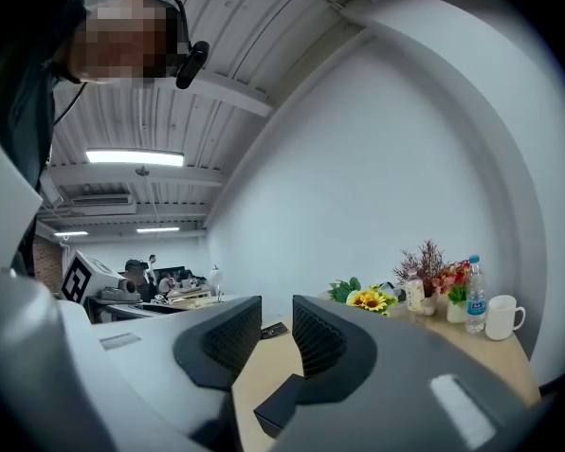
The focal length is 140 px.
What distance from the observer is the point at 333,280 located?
106.7cm

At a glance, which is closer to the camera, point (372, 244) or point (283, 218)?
point (372, 244)

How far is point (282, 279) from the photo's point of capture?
1.52 meters

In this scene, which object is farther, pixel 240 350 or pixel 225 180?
pixel 225 180

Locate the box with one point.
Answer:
[278,406]

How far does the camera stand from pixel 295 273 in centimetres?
137.1

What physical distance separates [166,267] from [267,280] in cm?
373.8

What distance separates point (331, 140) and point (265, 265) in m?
1.50

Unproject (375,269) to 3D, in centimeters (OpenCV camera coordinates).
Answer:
(61.7, 28.7, 82.8)

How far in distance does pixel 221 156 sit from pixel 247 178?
2.610 feet

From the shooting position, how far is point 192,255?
3974mm

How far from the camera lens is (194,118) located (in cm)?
141.3

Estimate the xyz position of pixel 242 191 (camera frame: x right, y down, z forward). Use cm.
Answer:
(-62.4, -53.2, 214.1)

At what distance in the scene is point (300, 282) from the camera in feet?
4.35

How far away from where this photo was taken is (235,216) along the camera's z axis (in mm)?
2347

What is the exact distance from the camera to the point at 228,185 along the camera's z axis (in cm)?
246.7

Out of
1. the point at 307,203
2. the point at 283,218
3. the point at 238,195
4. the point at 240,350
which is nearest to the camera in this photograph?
the point at 240,350

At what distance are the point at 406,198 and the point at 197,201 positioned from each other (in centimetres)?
402.6
